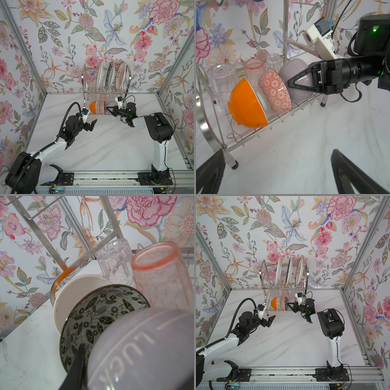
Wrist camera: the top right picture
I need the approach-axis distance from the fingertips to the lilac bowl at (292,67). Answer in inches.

Roughly 8.2 inches

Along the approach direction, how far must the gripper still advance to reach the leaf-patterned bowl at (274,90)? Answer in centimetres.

Roughly 15.9 centimetres

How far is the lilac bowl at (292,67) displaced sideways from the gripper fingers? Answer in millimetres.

Right 39 millimetres

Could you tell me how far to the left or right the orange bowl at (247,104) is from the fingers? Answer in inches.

Left 2.4 inches

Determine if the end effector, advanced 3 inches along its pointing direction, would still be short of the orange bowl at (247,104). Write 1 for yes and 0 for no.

1

